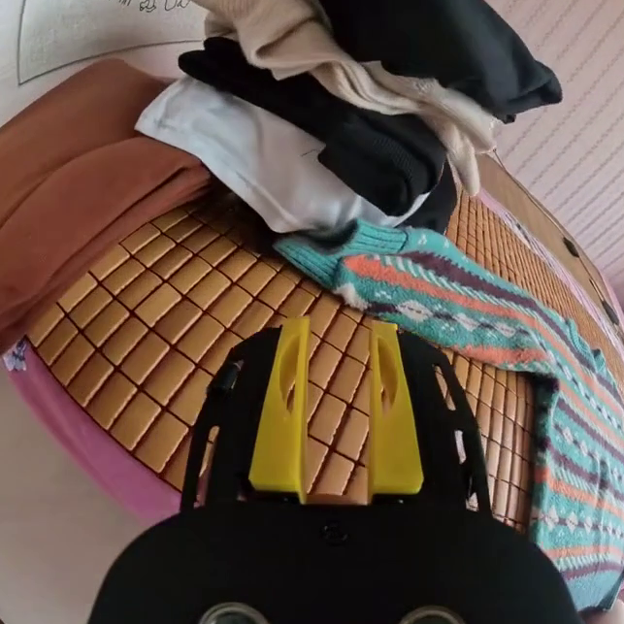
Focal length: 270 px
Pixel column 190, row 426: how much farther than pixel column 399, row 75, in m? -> About 0.048 m
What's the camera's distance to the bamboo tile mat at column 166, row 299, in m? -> About 0.231 m
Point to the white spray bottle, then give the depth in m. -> Not in the image
